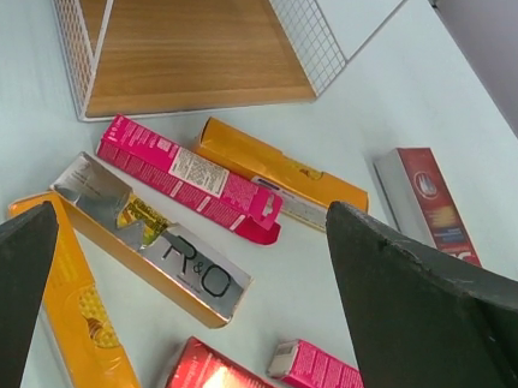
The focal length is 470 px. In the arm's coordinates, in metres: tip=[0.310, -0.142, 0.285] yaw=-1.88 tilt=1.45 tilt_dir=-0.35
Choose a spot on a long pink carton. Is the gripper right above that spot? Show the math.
Long pink carton: pixel (234, 203)
Spot straight below the gripper: (90, 348)
Offset right in the image ≈ 0.122 m
Offset up in the image ≈ 0.140 m
Image right, in the arm's axes = (cos(yaw), sin(yaw)) = (cos(-1.88), sin(-1.88)) = (-0.304, -0.953)
Image up, in the arm's axes = (-sin(yaw), cos(yaw)) = (0.953, -0.304)
Move = offset right × image right + offset up × image up = 0.122 × (-0.304, -0.953) + 0.140 × (0.953, -0.304) = (0.096, -0.159) m
Target = tip + move = (0.310, -0.142) + (0.096, -0.159) = (0.406, -0.301) m
Distance to move = √(0.096² + (-0.159)²) = 0.186 m
Lined up (within 0.02 m)? 0.186 ≥ 0.02, so no
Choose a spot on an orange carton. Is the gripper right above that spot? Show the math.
Orange carton: pixel (101, 375)
Spot straight below the gripper: (90, 348)
Offset right in the image ≈ 0.010 m
Offset up in the image ≈ -0.017 m
Image right, in the arm's axes = (cos(yaw), sin(yaw)) = (cos(-1.88), sin(-1.88)) = (-0.304, -0.953)
Image up, in the arm's axes = (-sin(yaw), cos(yaw)) = (0.953, -0.304)
Move = offset right × image right + offset up × image up = 0.010 × (-0.304, -0.953) + (-0.017) × (0.953, -0.304) = (-0.019, -0.004) m
Target = tip + move = (0.310, -0.142) + (-0.019, -0.004) = (0.291, -0.146) m
Distance to move = √((-0.019)² + (-0.004)²) = 0.019 m
Lined up (within 0.02 m)? 0.019 < 0.02, so yes
